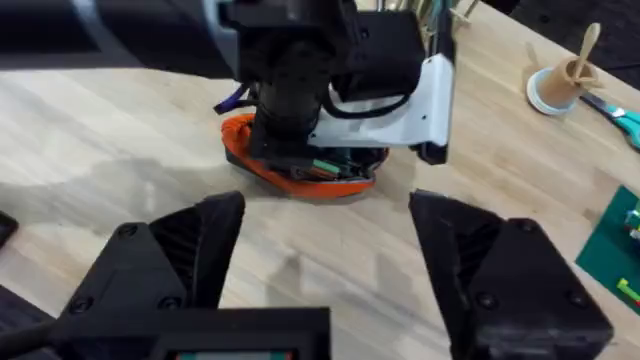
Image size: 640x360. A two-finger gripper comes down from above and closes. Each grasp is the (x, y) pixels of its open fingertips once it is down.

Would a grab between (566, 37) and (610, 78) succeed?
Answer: Yes

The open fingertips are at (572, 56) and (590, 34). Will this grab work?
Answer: Yes

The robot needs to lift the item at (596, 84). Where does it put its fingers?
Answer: [[550, 64], [594, 98]]

